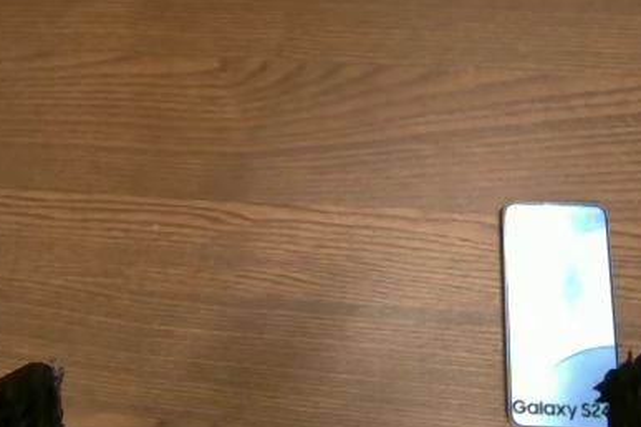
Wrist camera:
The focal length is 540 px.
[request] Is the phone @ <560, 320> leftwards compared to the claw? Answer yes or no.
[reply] No.
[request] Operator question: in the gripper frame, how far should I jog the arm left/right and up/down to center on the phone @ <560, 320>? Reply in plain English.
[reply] You'd move 17.0 cm right and 16.8 cm down.
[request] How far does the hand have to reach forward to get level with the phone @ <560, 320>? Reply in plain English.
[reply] Looks like 23.4 cm.
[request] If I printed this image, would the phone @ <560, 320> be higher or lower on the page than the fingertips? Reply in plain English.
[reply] The phone @ <560, 320> is higher in the image.
